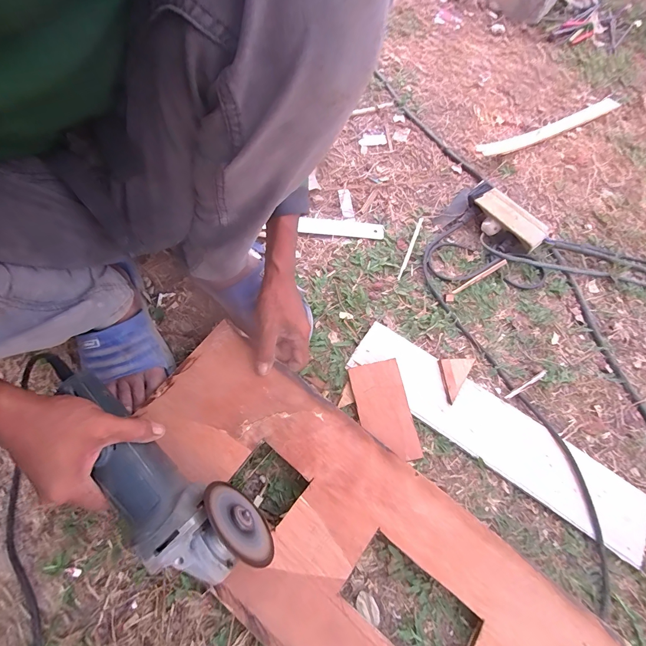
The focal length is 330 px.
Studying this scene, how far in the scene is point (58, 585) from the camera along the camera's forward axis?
1.256 ft

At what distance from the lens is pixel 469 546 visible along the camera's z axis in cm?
39.1

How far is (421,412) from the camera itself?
0.48 metres

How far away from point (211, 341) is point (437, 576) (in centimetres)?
40.7

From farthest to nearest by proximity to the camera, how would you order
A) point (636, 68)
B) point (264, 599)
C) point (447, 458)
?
1. point (636, 68)
2. point (447, 458)
3. point (264, 599)

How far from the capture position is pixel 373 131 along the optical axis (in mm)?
770

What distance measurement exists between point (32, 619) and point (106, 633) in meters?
0.08

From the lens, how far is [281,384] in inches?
17.79

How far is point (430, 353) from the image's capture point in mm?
541

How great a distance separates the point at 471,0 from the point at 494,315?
1173 mm

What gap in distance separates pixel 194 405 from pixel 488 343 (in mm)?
470

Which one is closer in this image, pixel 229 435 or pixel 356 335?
pixel 229 435

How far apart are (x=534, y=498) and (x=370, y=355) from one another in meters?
0.29

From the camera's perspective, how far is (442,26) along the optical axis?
3.327 ft

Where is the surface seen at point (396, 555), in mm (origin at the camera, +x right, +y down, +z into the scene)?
(92, 289, 409)

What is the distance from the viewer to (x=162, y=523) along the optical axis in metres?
0.31

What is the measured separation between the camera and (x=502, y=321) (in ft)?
1.87

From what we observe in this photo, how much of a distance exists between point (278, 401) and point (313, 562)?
191 mm

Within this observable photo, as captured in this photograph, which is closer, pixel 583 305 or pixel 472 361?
pixel 472 361

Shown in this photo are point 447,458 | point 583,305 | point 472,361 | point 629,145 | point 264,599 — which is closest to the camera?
point 264,599

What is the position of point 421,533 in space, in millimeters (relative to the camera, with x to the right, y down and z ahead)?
(118, 254, 396)

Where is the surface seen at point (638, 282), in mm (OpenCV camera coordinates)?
(591, -77, 617)

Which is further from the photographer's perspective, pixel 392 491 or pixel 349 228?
pixel 349 228
